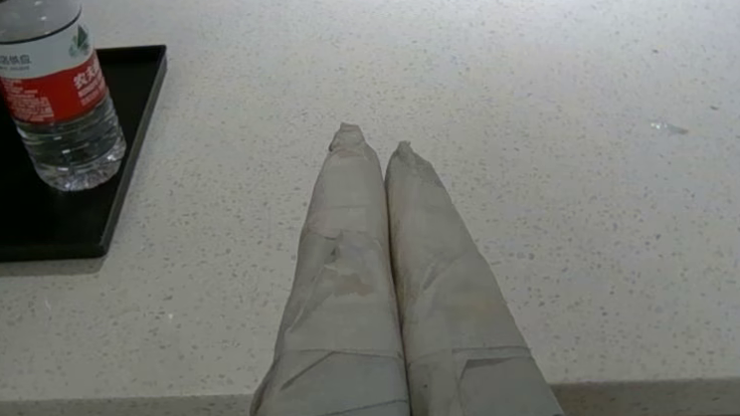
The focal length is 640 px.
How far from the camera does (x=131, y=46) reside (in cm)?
53.3

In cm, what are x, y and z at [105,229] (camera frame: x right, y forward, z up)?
(-16.4, 38.3, -1.4)

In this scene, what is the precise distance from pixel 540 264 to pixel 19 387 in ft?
0.97

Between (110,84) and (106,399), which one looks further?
(110,84)

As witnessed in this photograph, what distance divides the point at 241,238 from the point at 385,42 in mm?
250

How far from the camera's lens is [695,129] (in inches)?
18.39

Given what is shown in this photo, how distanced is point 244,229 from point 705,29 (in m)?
0.44

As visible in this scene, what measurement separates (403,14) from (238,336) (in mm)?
364

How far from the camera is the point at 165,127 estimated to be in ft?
1.54

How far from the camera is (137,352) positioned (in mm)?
330

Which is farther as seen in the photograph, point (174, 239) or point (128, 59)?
point (128, 59)

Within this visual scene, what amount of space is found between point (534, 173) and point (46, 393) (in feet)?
1.06

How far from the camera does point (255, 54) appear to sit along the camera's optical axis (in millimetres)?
543

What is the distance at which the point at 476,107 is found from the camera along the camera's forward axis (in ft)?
1.59

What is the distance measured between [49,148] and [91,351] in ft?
0.48

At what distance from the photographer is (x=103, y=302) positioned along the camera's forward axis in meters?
0.35

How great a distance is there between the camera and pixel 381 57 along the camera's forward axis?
0.54 m

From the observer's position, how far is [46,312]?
13.70 inches

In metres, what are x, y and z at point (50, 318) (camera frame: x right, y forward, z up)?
(-0.181, 0.345, -0.063)

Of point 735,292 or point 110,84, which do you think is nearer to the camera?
point 735,292

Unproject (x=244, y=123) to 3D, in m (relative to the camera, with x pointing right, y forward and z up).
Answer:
(-0.096, 0.473, 0.062)
